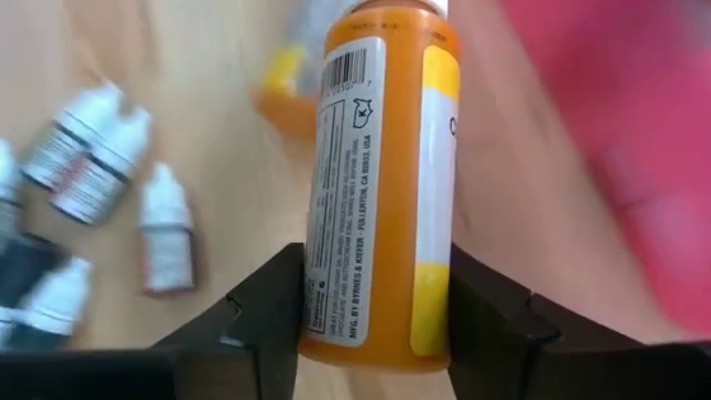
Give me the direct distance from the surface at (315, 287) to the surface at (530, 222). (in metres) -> 0.102 m
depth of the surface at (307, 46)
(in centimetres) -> 17.7 cm
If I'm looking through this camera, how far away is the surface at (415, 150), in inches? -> 3.4 in
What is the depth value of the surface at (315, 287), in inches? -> 3.4 in
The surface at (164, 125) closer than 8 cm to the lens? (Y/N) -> N
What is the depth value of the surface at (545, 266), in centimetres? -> 15.3 cm
